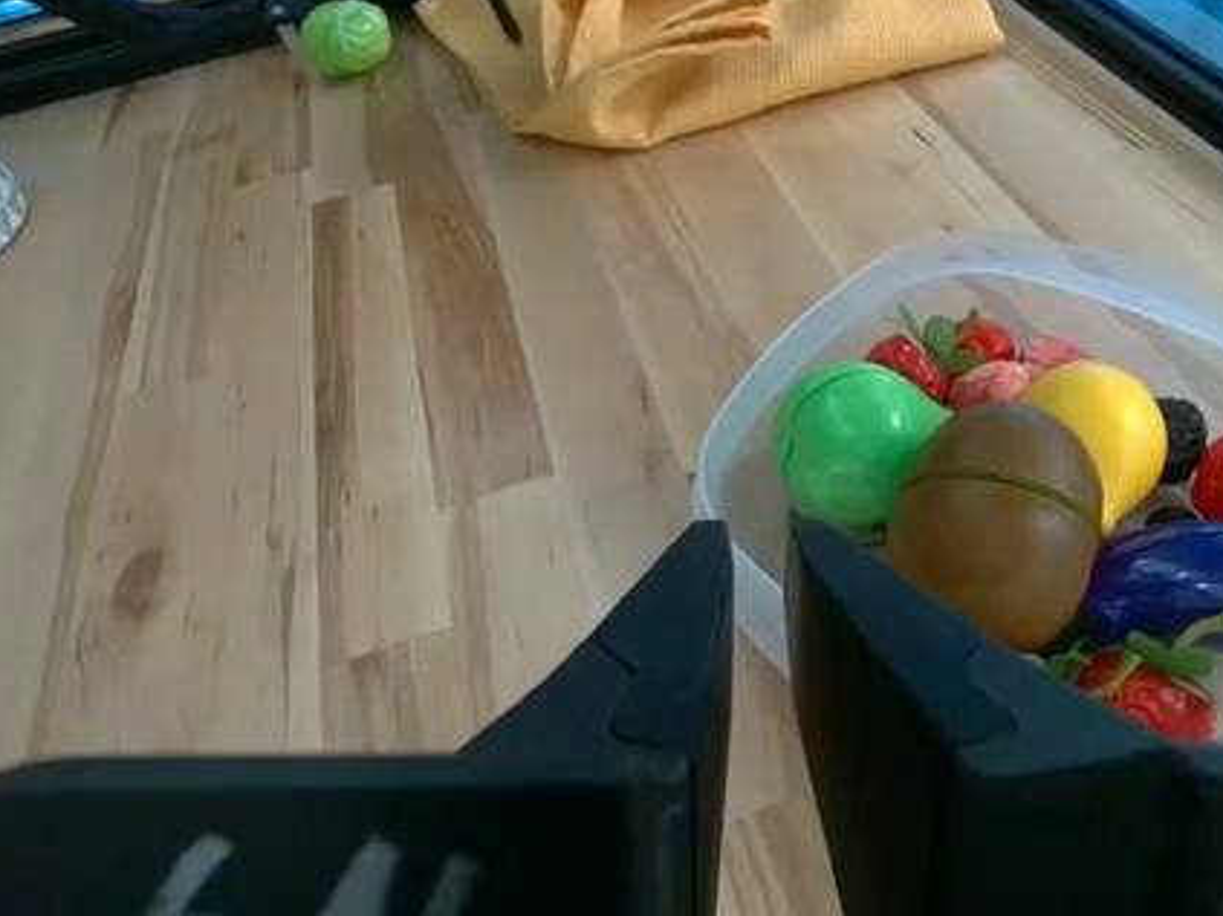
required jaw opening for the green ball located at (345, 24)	5.3 centimetres.
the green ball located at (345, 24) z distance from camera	57.3 centimetres.
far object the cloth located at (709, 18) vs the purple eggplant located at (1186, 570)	The cloth.
